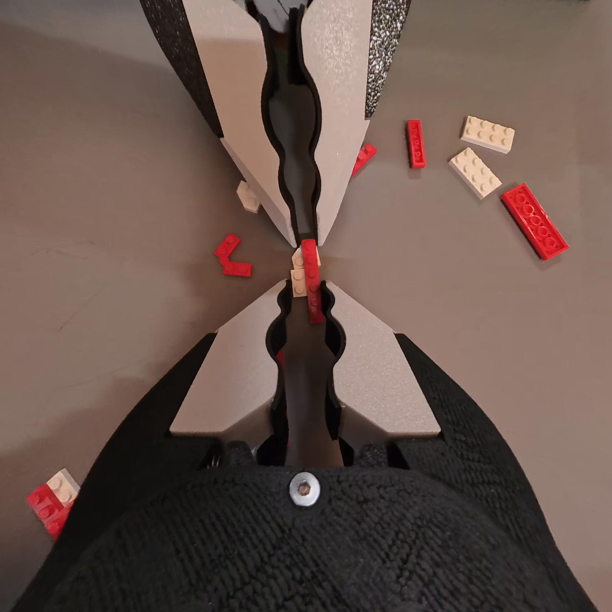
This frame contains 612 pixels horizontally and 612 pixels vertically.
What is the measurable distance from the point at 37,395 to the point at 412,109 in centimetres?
28.2

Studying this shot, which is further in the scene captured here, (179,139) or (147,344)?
(179,139)

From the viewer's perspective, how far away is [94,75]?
0.173 metres

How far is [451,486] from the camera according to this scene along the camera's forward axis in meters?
0.054

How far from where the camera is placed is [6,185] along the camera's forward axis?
159 millimetres

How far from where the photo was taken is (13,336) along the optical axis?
5.74 inches

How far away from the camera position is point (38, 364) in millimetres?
144

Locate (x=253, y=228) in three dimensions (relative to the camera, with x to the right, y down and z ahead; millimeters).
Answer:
(-32, -47, 161)

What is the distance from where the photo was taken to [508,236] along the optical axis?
6.49 inches

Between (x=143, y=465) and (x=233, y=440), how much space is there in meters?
0.019

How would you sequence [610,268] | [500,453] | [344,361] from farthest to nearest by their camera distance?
[610,268], [344,361], [500,453]

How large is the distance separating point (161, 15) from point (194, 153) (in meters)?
0.079

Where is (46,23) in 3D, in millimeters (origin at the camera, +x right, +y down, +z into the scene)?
(-174, -190, 178)

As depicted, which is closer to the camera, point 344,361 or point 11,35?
point 344,361

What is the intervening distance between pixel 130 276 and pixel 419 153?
192 millimetres

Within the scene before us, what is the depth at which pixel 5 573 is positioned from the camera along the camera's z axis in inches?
5.03

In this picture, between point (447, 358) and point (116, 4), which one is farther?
point (116, 4)

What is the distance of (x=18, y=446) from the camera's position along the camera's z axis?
0.137 meters

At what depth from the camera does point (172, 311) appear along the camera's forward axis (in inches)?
5.95

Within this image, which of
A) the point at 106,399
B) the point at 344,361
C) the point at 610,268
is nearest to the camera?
the point at 344,361

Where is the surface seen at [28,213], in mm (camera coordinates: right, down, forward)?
(-165, -55, 157)

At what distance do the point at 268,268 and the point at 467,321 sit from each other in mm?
123

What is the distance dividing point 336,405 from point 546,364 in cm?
15.6
